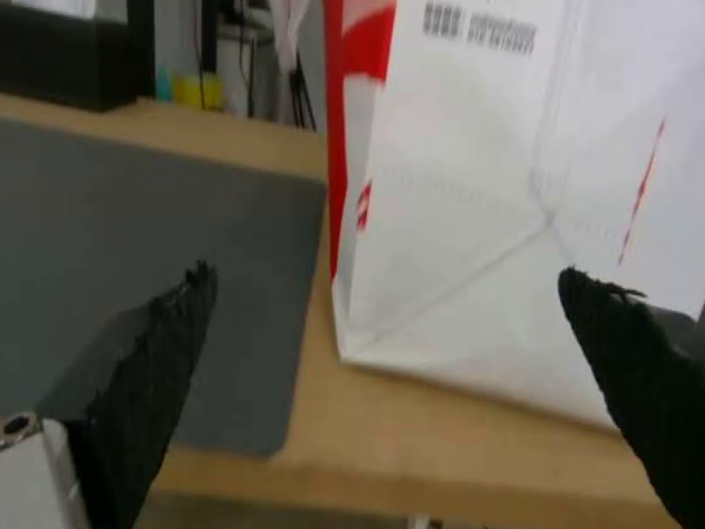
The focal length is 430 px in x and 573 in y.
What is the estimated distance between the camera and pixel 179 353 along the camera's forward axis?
10.4 centimetres

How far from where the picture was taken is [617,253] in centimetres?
20.5

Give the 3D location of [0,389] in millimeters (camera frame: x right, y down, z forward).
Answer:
(-173, 46, 207)

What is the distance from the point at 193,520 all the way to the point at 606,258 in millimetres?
1053

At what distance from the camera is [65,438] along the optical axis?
0.071 m

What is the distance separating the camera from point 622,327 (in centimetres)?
10.1

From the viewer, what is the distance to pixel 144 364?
0.089m

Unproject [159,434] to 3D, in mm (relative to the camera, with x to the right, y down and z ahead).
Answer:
(-43, 28, 93)

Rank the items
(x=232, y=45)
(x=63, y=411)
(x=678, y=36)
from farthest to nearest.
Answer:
(x=232, y=45), (x=678, y=36), (x=63, y=411)

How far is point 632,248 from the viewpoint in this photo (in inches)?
8.03

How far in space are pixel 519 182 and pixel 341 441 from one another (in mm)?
127

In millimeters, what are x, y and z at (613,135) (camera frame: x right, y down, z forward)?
(120, -45, 195)

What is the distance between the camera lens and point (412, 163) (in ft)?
0.708

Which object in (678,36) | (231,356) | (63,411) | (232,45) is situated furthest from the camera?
(232,45)

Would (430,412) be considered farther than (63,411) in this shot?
Yes

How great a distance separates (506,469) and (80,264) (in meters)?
0.296

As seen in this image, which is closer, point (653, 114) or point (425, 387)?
point (653, 114)

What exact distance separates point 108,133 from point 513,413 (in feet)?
1.672

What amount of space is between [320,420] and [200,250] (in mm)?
181

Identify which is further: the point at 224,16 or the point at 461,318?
the point at 224,16

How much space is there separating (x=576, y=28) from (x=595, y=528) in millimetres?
181

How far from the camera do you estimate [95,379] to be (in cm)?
7.9

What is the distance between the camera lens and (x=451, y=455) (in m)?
0.207
